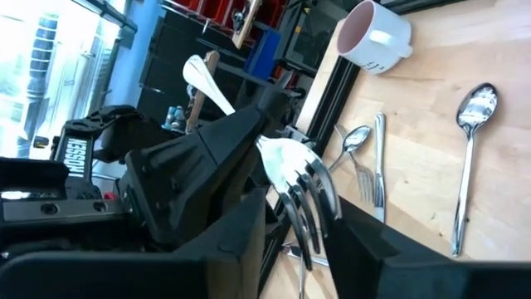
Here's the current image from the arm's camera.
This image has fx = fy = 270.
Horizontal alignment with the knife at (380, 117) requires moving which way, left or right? Right
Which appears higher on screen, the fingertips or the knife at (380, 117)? The knife at (380, 117)
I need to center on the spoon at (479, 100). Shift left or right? Right
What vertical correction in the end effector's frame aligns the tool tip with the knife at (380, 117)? Down 50 millimetres
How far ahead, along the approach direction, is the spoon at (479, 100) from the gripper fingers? Approximately 221 millimetres
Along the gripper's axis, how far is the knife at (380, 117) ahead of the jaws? Approximately 350 millimetres
